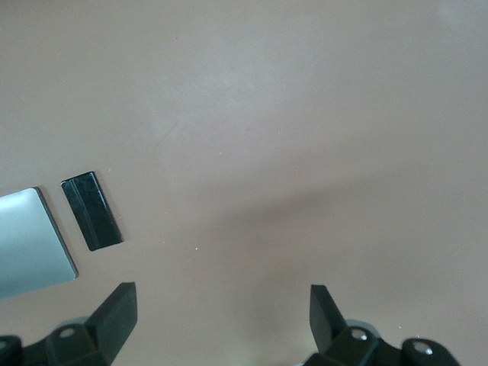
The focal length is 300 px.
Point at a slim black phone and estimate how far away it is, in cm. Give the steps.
Pixel: (92, 211)
Edge pixels: (76, 176), (107, 246)
Apparent size = sqrt((107 - 76)^2 + (246 - 176)^2) = 77 px
True size ≈ 16.0 cm
Depth = focal length * true size / apparent size = 300 * 16.0 / 77 = 62.3 cm
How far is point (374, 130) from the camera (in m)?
0.552
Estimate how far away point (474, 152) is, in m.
0.552
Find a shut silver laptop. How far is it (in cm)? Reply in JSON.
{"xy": [30, 244], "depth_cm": 62.3}
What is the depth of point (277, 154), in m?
0.569
